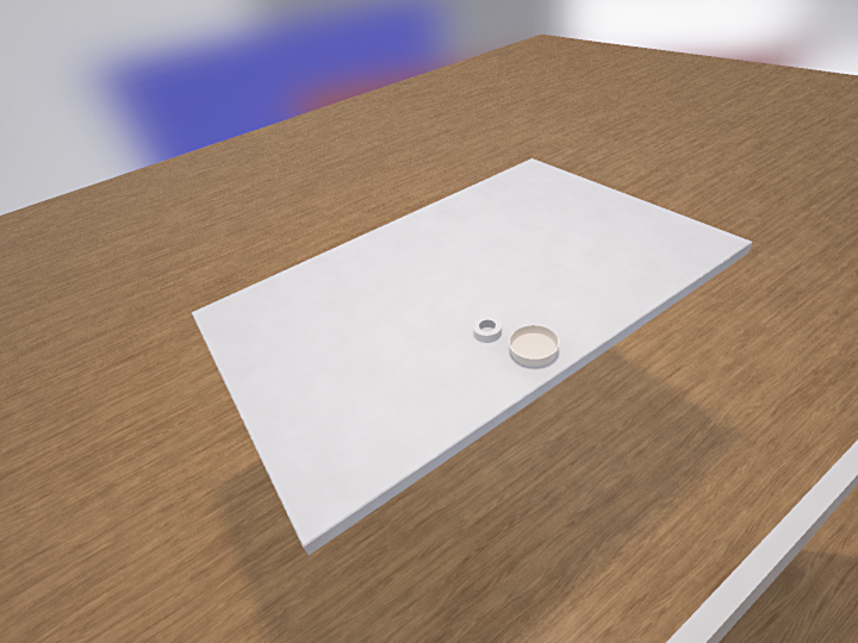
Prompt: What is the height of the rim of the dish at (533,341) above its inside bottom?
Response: 0.7 in

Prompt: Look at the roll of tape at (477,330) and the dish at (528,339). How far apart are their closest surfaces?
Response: 1.0 in

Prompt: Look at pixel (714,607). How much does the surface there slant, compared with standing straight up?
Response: 90 degrees

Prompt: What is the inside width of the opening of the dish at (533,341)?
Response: 3.3 in

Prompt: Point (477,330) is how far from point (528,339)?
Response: 3.7 in

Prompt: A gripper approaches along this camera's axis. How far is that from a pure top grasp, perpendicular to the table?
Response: 49 degrees

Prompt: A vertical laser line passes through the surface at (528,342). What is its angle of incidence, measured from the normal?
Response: 0 degrees

